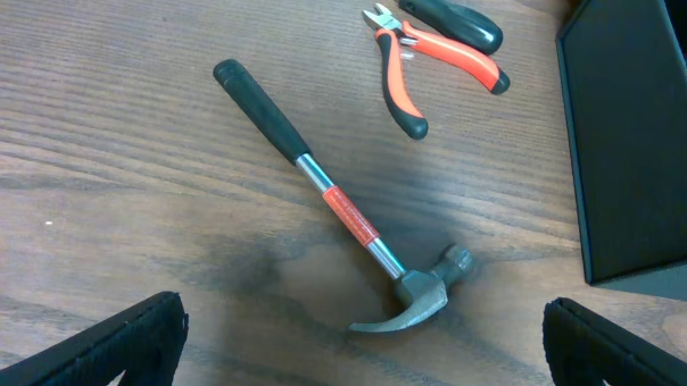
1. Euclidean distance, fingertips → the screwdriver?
8.4 inches.
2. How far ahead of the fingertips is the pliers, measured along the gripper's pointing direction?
7.5 inches.
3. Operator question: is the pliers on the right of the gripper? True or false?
True.
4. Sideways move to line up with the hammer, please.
1.0 inches right.
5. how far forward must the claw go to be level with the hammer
2.3 inches.
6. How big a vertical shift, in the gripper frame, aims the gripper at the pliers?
2.3 inches up.
